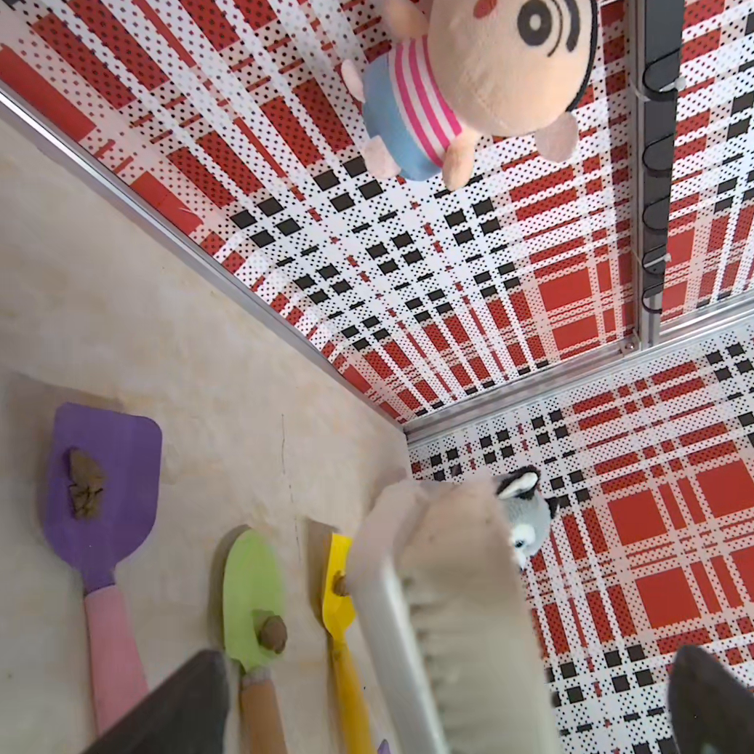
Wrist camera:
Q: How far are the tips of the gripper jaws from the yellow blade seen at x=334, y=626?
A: approx 0.435 m
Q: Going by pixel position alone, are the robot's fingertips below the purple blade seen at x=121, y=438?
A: Yes.
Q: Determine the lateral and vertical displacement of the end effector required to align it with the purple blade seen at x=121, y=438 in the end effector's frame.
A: You'd move 0.207 m left and 0.076 m down.
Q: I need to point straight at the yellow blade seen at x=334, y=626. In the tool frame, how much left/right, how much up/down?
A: It's 0.110 m left and 0.320 m down in the gripper's frame.
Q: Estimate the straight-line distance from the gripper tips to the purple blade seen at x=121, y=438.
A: Estimated at 0.302 m.
